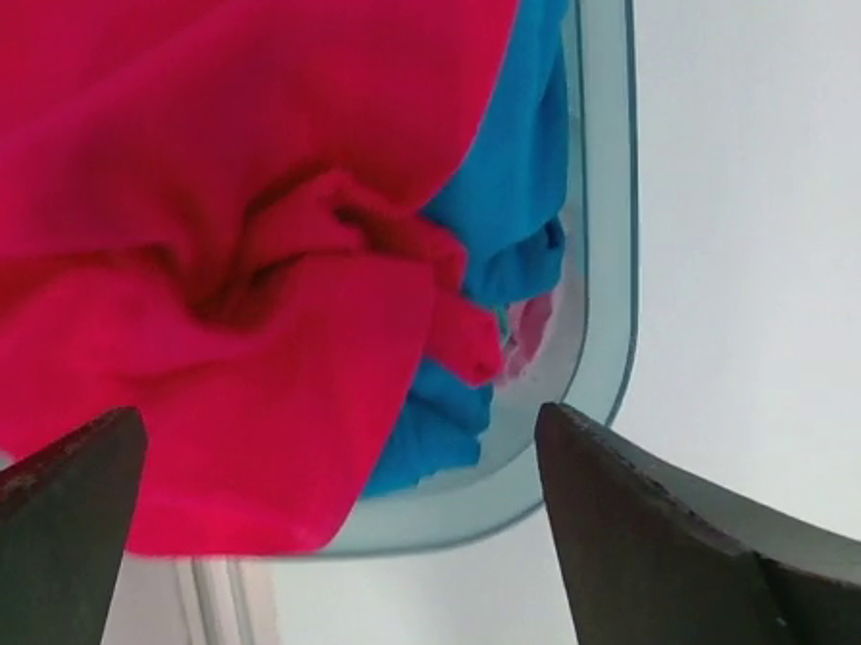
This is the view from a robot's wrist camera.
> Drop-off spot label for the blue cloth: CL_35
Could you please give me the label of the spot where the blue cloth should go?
CL_35
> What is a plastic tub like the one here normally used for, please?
Holding or storing things.
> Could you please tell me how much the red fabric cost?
Can't tell from the photo.
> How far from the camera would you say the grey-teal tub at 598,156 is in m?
0.205
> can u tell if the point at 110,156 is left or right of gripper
left
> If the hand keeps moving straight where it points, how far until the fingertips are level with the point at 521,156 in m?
0.076
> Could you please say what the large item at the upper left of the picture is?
A piece of red cloth.
